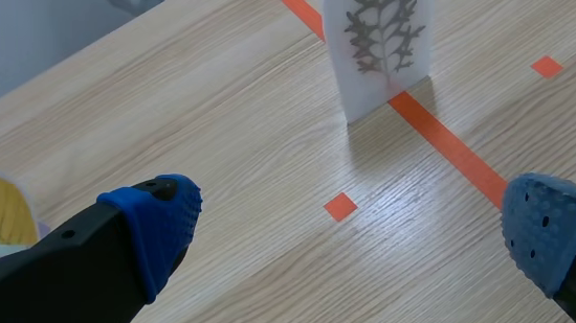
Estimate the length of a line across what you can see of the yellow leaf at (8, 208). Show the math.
Actual span ≈ 5.4 cm
Endpoints: (8, 181), (8, 244)
Span in pixels = 244 − 181 = 63 px
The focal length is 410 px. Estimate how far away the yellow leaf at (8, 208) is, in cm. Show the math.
Depth = focal length × actual span / span in pixels = 410 × 5.4 / 63 = 35.1 cm
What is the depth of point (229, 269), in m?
0.325
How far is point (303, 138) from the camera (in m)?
0.372
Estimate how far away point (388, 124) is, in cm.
36.0
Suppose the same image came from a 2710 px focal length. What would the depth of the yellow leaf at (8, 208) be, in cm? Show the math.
Depth = focal length × actual span / span in pixels = 2710 × 5.4 / 63 = 232.3 cm
